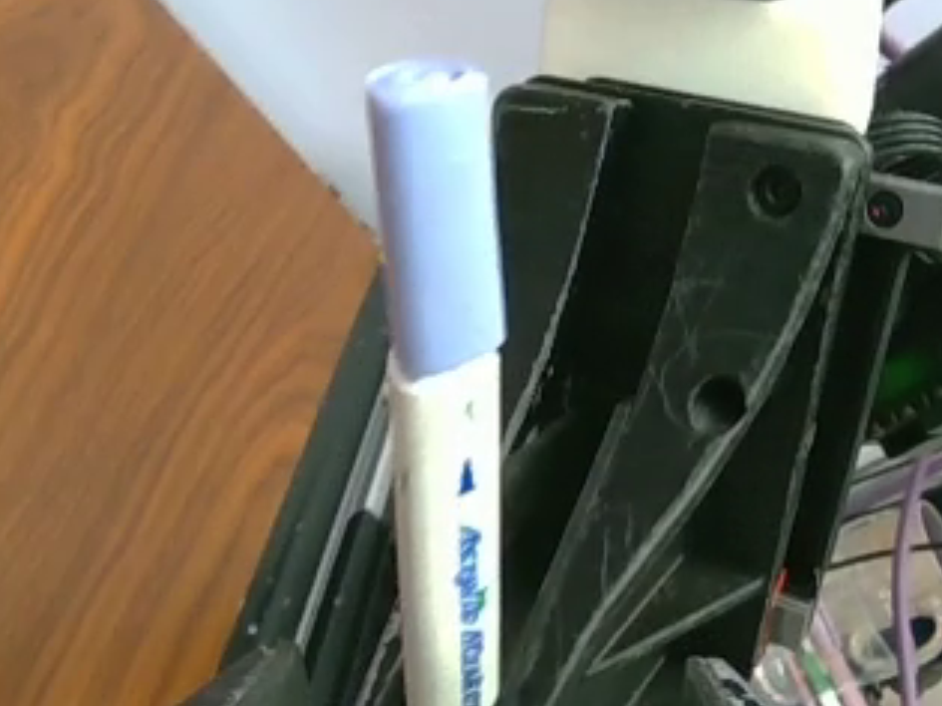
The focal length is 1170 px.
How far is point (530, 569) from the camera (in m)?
0.192
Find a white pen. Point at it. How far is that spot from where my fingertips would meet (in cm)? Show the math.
Where the fingertips would meet: at (486, 681), depth ≈ 14.8 cm
White pen: at (429, 112), depth ≈ 10.3 cm
Ahead = object depth − fingertip depth = 10.3 − 14.8 = -4.5 cm
Right of the fingertips ≈ -0.3 cm
Down from the fingertips ≈ -5.8 cm
Distance = √(ahead² + right² + down²) = √((-4.5)² + (-0.3)² + (-5.8)²) = 7.3 cm
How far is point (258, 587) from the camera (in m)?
0.450
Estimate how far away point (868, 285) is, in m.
0.195
